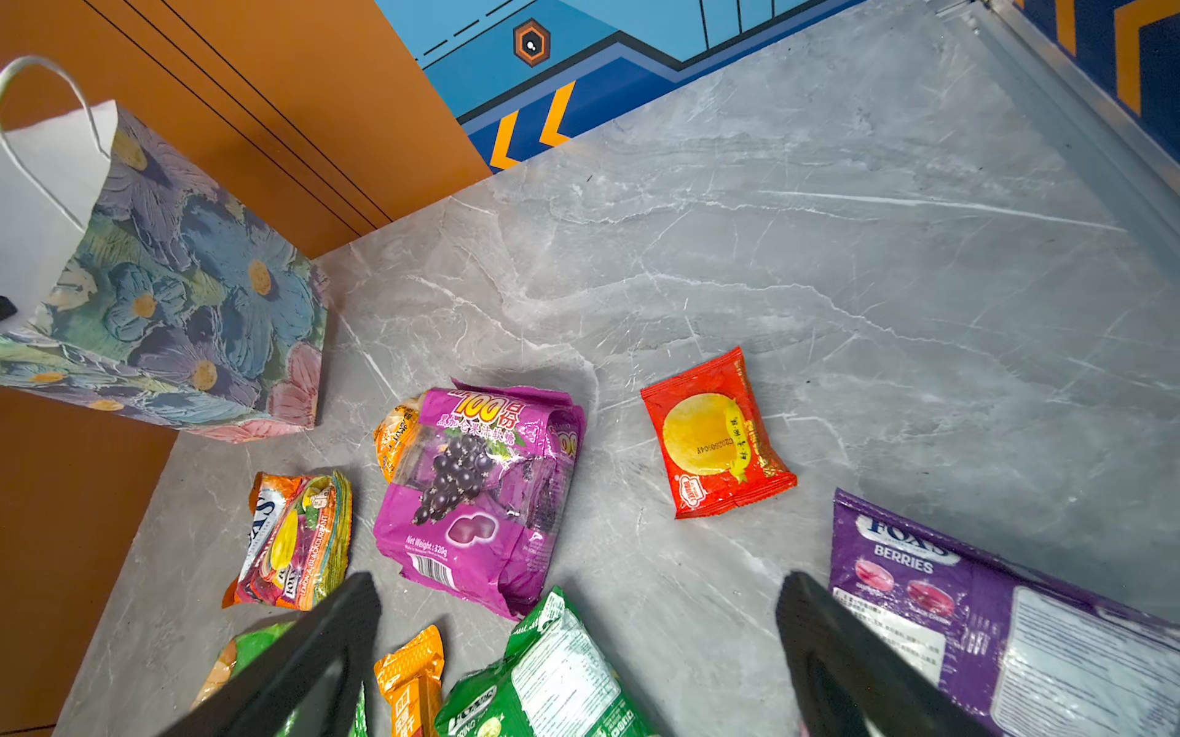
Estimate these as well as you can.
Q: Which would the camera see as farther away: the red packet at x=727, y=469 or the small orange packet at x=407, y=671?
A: the small orange packet
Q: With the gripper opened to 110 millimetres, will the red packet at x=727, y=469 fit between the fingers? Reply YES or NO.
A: YES
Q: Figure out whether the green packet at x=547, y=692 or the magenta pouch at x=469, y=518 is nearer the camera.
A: the green packet
